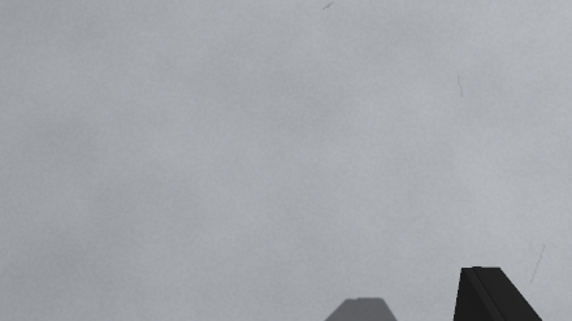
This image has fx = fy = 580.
2 inches — is the spot at pixel (368, 304) closer than that to the camera?
No.
10 inches — is the spot at pixel (354, 277) closer than that to the camera?
Yes.
10 inches — is the spot at pixel (165, 172) closer than that to the camera?
Yes.
10 inches — is the spot at pixel (432, 225) closer than that to the camera?
Yes.
8 inches — is the spot at pixel (367, 63) closer than that to the camera?
Yes.
10 inches — is the spot at pixel (437, 43) closer than that to the camera?
Yes.
